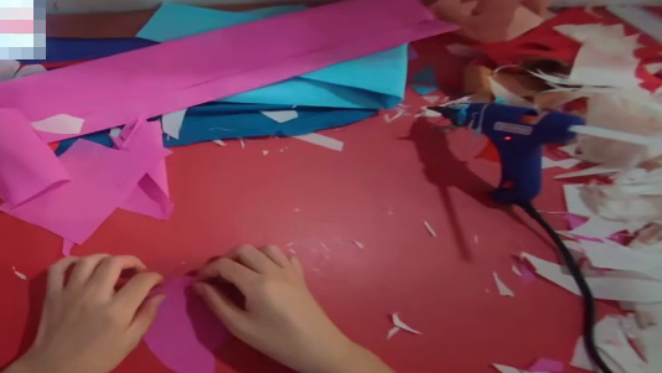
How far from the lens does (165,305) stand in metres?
0.30

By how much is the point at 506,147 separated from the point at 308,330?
0.29 meters

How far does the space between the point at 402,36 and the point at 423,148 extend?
156 mm

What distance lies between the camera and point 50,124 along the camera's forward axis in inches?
12.28

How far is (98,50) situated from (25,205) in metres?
0.23

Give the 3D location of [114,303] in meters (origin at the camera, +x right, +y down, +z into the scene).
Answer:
(-0.132, 0.108, 0.236)

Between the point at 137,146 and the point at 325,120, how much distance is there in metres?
0.21

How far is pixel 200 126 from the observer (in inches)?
15.70

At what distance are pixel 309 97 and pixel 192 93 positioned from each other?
4.81 inches

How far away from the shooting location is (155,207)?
1.096 ft

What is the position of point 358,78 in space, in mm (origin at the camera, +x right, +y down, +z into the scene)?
(23, -146, 468)

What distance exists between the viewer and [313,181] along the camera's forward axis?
42.4 centimetres

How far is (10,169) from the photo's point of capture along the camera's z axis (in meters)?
0.27

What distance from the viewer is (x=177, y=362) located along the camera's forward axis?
282mm

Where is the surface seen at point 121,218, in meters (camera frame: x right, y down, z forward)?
(-0.170, 0.039, 0.316)

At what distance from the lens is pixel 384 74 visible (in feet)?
1.59

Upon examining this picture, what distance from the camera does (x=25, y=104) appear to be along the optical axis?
0.31 meters
